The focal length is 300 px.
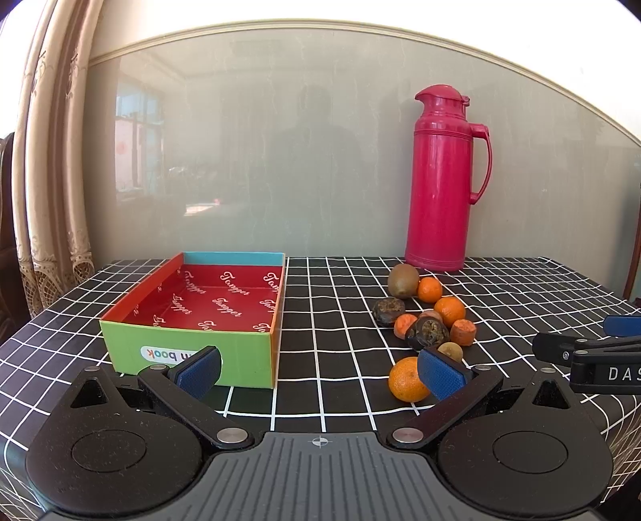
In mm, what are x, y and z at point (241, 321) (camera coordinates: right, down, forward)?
(-96, 55, 354)

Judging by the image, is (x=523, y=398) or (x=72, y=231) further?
(x=72, y=231)

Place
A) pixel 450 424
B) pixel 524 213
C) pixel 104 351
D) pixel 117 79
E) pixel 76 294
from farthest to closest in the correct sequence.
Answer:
pixel 524 213, pixel 117 79, pixel 76 294, pixel 104 351, pixel 450 424

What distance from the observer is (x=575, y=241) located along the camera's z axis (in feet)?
2.314

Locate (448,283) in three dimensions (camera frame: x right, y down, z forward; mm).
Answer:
(228, 12, 502)

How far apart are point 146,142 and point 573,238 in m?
1.239

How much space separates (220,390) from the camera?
0.237 meters

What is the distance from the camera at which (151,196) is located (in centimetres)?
59.4

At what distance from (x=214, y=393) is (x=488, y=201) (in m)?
0.723

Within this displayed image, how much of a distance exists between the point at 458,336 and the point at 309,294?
224 millimetres

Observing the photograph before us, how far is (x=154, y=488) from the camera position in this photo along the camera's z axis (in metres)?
0.038

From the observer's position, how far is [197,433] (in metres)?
0.061

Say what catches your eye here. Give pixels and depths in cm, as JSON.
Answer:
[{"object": "box", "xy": [192, 321], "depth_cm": 34.5}]

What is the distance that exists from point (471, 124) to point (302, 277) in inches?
17.82

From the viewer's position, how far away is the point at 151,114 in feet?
1.746

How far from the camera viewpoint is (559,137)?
1.970 feet

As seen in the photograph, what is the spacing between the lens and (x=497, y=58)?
52.5 centimetres

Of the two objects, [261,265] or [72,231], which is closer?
[261,265]
